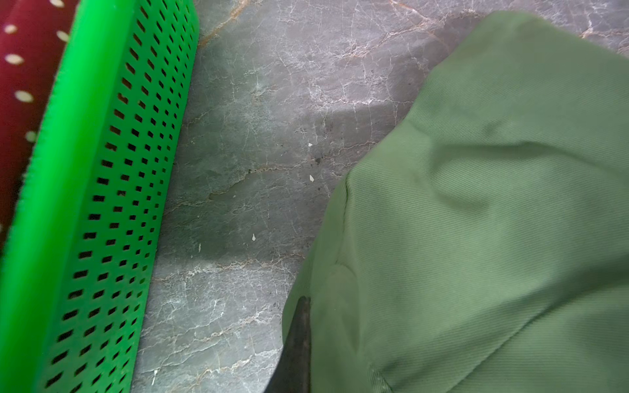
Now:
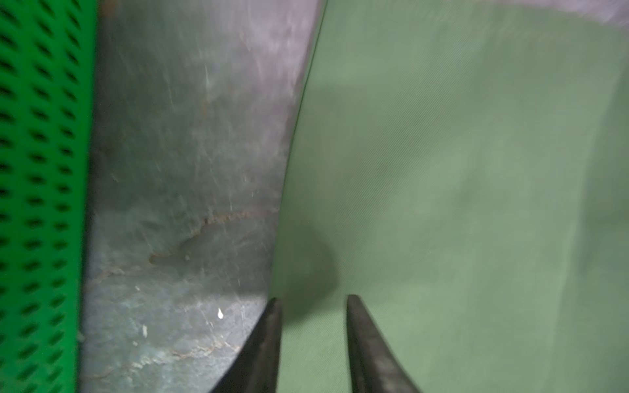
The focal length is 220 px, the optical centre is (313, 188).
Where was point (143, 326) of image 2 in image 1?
[199, 244]
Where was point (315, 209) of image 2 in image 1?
[324, 165]
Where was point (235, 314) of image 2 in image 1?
[264, 238]
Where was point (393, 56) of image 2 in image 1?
[378, 70]
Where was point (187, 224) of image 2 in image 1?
[236, 173]
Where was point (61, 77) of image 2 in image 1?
[178, 75]
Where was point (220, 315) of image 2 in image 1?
[253, 238]
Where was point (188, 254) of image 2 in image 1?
[235, 193]
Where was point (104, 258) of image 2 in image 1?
[178, 194]
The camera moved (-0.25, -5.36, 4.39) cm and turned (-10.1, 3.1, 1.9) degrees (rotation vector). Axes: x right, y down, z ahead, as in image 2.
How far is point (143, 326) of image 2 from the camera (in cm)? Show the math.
Same point in image 1: (199, 244)
Lens distortion: small, but non-square pixels can throw off triangulation
Depth ≈ 11.1 cm
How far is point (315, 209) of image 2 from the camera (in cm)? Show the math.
Same point in image 1: (324, 165)
Lens distortion: small
With the camera's turn undone = (324, 165) rotated by (10.1, -3.1, -1.9) degrees = (311, 125)
Disparity in y = 125 - 209 = -84 px
Pixels from centre = 125 - 188 = -63 px
Depth = (focal length · move down - pixels from centre · move ahead) / disparity = (220 · (-5.36) - (-63) · 4.39) / (-84) = (-1179.2 - (-276.57)) / (-84) = -902.63 / (-84) = 10.7 cm
